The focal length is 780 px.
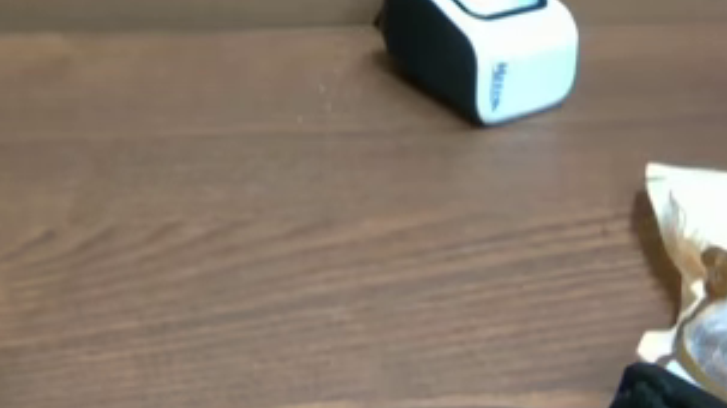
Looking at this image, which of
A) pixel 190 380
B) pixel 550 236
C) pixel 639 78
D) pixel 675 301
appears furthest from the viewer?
pixel 639 78

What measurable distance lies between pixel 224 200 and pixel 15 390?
155 millimetres

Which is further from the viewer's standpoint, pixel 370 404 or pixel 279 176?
pixel 279 176

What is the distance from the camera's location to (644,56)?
0.629 meters

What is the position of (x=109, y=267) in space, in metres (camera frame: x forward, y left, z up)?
(0.362, 0.121, -0.031)

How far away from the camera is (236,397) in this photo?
0.312 m

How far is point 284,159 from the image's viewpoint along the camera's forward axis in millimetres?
458

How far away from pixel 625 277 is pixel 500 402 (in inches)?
4.39

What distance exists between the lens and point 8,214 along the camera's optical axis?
38.4 cm

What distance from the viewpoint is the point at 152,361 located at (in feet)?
1.050

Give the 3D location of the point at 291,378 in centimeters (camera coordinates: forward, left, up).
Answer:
(32.4, 3.0, -7.0)

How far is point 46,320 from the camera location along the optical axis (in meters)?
0.329

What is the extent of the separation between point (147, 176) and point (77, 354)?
135mm

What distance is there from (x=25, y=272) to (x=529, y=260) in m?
0.244

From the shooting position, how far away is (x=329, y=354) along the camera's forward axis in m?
0.339

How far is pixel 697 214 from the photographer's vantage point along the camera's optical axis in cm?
39.2

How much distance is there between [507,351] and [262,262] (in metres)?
0.116

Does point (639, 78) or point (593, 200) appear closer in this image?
point (593, 200)

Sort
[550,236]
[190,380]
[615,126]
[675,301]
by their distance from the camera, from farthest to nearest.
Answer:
[615,126] > [550,236] > [675,301] > [190,380]

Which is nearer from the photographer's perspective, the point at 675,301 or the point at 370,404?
the point at 370,404

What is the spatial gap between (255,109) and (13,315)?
223mm

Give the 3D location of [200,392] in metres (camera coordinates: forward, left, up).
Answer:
(0.311, 0.065, -0.075)

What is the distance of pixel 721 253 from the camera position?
0.363 metres
